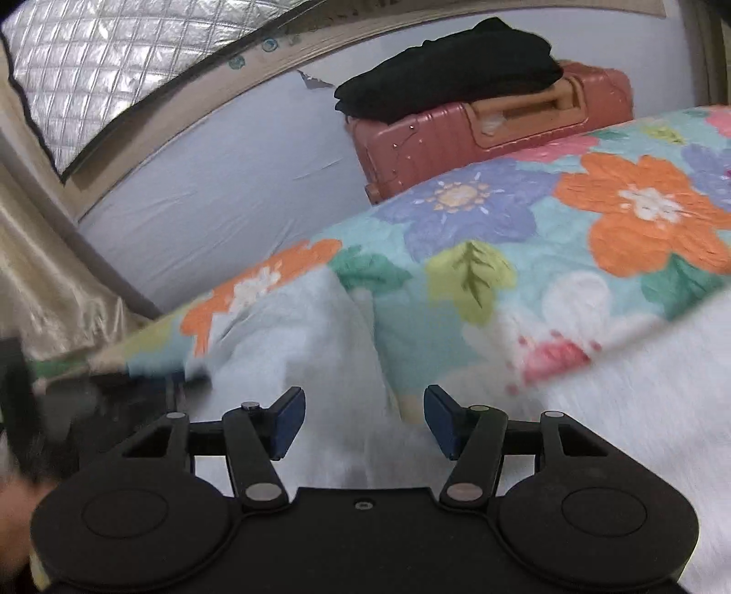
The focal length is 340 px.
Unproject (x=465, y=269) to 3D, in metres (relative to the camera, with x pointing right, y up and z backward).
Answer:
(0.071, 0.034, -0.224)

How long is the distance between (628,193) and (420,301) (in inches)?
7.85

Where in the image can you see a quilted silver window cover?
(114, 60)

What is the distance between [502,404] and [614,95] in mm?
456

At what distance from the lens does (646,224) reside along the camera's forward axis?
6.89 inches

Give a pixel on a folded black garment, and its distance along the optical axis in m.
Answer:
[448, 69], 0.304 m

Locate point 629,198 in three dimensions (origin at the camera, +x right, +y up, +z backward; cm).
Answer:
(21.2, 9.6, -19.5)

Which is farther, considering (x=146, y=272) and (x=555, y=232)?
(x=146, y=272)

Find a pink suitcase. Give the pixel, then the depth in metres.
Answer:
(480,137), 0.323 metres

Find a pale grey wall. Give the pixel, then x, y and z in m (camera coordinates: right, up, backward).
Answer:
(206, 183), at (-0.320, 0.278, -0.605)

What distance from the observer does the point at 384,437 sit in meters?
0.169

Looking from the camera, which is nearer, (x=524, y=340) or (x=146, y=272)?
(x=524, y=340)

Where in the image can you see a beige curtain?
(41, 256)

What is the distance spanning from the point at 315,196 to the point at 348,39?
329 mm

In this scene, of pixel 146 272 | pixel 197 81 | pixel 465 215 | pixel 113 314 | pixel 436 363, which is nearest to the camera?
pixel 436 363

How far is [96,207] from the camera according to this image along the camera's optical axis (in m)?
0.576

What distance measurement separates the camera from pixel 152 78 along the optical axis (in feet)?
1.390

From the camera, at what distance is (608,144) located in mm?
244

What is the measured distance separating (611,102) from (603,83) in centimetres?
2.8

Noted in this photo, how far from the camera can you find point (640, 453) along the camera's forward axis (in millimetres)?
104

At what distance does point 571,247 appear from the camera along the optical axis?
0.195 metres

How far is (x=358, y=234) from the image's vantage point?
0.302 metres
